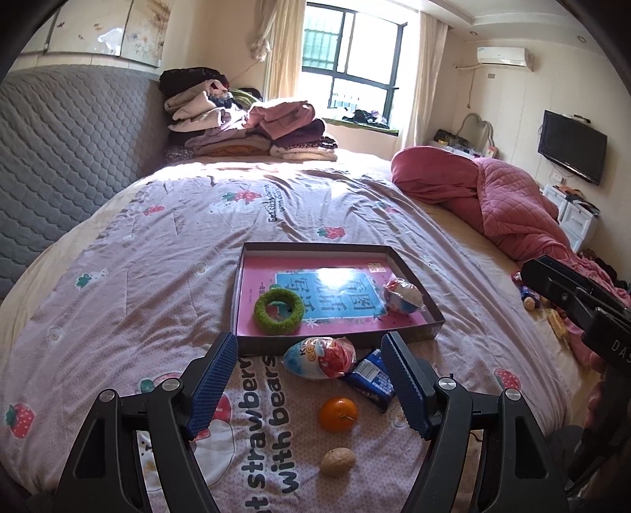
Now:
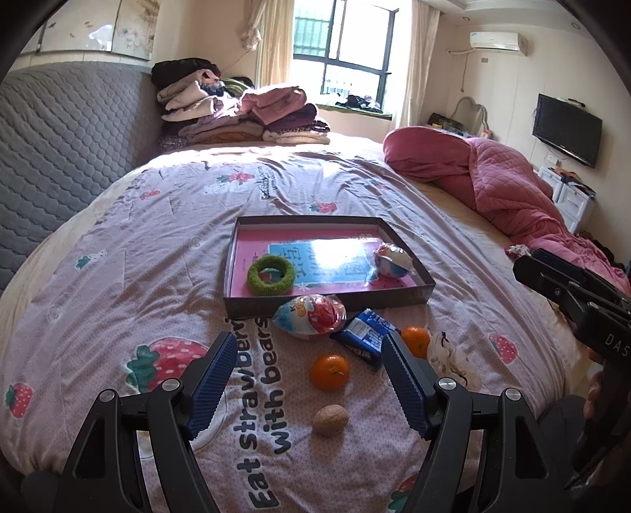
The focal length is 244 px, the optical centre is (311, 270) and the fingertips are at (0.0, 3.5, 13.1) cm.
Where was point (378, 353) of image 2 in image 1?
[386, 397]
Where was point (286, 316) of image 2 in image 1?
[296, 359]
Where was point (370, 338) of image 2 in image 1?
[379, 380]
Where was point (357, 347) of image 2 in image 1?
[366, 389]
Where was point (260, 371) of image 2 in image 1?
[268, 412]
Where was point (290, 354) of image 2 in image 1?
[298, 396]
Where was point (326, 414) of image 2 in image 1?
[334, 458]
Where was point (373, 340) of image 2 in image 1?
[382, 383]
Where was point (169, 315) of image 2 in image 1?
[173, 347]
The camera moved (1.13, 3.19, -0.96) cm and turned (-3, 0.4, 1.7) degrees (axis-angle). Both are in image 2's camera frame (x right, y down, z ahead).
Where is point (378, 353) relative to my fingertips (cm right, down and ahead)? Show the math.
In image 1: (386, 397)
Lens distortion: too large to triangulate
Estimated depth ~ 24.8 cm
Right of the camera ~ 7.3 cm
Down from the camera ~ 9.1 cm
From the fingertips = (right, down, depth) - fingertips = (7.3, 9.1, 24.8) - (0.0, 3.5, 13.1) = (7.3, 5.6, 11.7) cm
Between the fingers? no
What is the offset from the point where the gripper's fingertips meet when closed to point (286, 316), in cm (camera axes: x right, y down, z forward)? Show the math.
In image 1: (296, 359)
Lens distortion: too large to triangulate
Estimated depth ~ 25.6 cm
Right of the camera = (x - centre x) * depth / focal length = (286 - 311) * 25.6 / 244 = -2.6 cm
Down from the camera = (y - centre y) * depth / focal length = (316 - 270) * 25.6 / 244 = 4.8 cm
From the fingertips = (right, down, depth) - fingertips = (-2.6, 4.8, 25.6) - (0.0, 3.5, 13.1) = (-2.6, 1.3, 12.5) cm
Between the fingers? no
